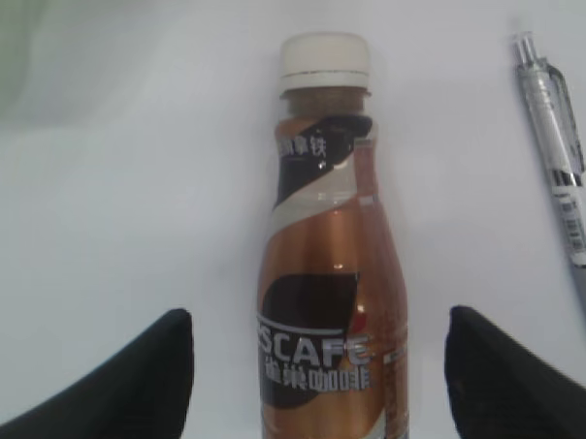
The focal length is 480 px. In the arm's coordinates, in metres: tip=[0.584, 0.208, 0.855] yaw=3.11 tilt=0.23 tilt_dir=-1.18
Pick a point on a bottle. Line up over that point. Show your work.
Bottle: at (333, 314)
Where the gripper would land: (329, 293)
Offset right in the image ≈ 0.002 m
Offset up in the image ≈ -0.007 m
Image right, in the arm's axes = (cos(yaw), sin(yaw)) = (cos(3.11), sin(3.11)) = (-1.000, 0.032)
Image up, in the arm's axes = (-sin(yaw), cos(yaw)) = (-0.032, -1.000)
Move = offset right × image right + offset up × image up = 0.002 × (-1.000, 0.032) + (-0.007) × (-0.032, -1.000) = (-0.002, 0.007) m
Target = tip + move = (0.584, 0.208) + (-0.002, 0.007) = (0.582, 0.215) m
Distance to move = √((-0.002)² + 0.007²) = 0.007 m
Lined up before the move (within 0.02 m)? 0.007 < 0.02, so yes
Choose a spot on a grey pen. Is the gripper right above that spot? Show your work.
Grey pen: at (541, 81)
Where the gripper would land: (329, 293)
Offset right in the image ≈ 0.079 m
Offset up in the image ≈ 0.074 m
Image right, in the arm's axes = (cos(yaw), sin(yaw)) = (cos(3.11), sin(3.11)) = (-1.000, 0.032)
Image up, in the arm's axes = (-sin(yaw), cos(yaw)) = (-0.032, -1.000)
Move = offset right × image right + offset up × image up = 0.079 × (-1.000, 0.032) + 0.074 × (-0.032, -1.000) = (-0.081, -0.071) m
Target = tip + move = (0.584, 0.208) + (-0.081, -0.071) = (0.503, 0.137) m
Distance to move = √((-0.081)² + (-0.071)²) = 0.108 m
Lined up (within 0.02 m)? 0.108 ≥ 0.02, so no
